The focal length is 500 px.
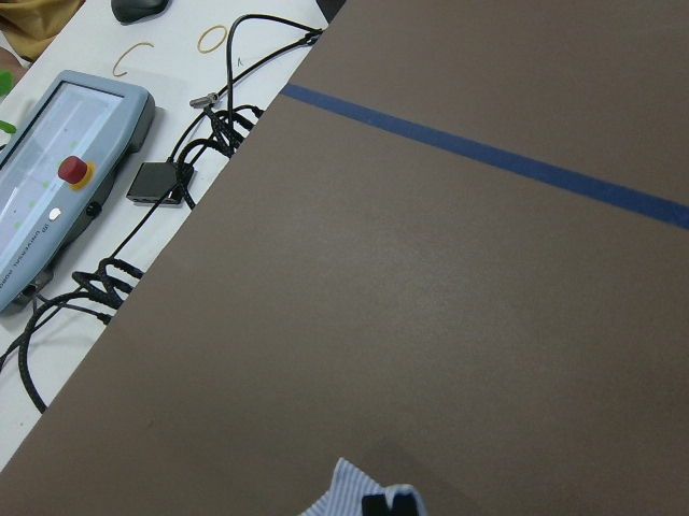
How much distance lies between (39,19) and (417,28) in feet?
3.621

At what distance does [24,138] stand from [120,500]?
1.886 feet

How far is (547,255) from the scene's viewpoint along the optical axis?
0.724 feet

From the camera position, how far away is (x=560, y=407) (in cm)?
19.3

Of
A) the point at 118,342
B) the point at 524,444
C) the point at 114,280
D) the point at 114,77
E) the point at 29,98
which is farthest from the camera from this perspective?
the point at 29,98

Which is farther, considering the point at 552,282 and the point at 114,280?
the point at 114,280

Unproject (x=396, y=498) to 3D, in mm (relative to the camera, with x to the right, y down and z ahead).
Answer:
(16, 78, 159)

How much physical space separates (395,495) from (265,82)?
0.472 m

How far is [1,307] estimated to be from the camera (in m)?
0.523

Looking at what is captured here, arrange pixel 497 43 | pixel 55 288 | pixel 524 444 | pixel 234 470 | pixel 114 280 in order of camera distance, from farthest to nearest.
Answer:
pixel 55 288
pixel 114 280
pixel 497 43
pixel 234 470
pixel 524 444

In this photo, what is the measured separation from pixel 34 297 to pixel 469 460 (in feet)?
1.695

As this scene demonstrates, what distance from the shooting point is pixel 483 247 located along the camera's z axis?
235 mm

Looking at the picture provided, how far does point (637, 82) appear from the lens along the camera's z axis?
239mm

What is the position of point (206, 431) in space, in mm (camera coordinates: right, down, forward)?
(-72, 90, 255)

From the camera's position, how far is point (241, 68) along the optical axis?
22.32 inches

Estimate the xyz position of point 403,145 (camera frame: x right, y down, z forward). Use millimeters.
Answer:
(32, -63, 282)

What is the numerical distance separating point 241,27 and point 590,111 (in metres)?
0.482

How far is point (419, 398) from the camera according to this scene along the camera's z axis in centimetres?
21.7

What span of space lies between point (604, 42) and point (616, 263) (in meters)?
0.126

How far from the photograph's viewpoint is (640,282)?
0.200 m

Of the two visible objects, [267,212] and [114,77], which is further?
[114,77]

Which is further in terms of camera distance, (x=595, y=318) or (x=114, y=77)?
(x=114, y=77)

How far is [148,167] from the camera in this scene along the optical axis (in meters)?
0.541
